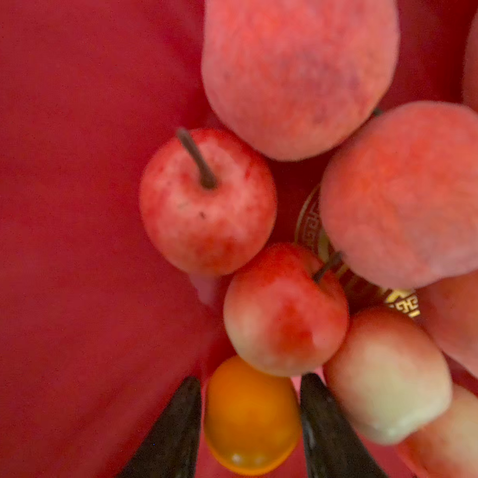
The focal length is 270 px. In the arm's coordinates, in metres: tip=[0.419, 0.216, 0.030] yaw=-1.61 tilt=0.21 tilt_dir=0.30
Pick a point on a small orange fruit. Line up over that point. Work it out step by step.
Small orange fruit: at (250, 417)
Where the gripper would land: (252, 390)
Offset right in the picture ≈ 0.000 m
Offset up in the picture ≈ 0.005 m (measured parallel to the ground, though from here the point appears below the landing spot)
Picture right, in the arm's axes = (cos(yaw), sin(yaw)) = (cos(-1.61), sin(-1.61)) = (-0.039, -0.999)
Picture up, in the arm's axes = (-sin(yaw), cos(yaw)) = (0.999, -0.039)
Move = offset right * picture right + offset up * picture up = 0.000 * (-0.039, -0.999) + 0.005 * (0.999, -0.039) = (0.005, 0.000) m
New position = tip + move = (0.419, 0.216) + (0.005, 0.000) = (0.424, 0.216) m
Distance to move = sqrt(0.005^2 + 0.000^2) = 0.005 m
Lined up to begin with (within 0.02 m)? 0.005 < 0.02, so yes
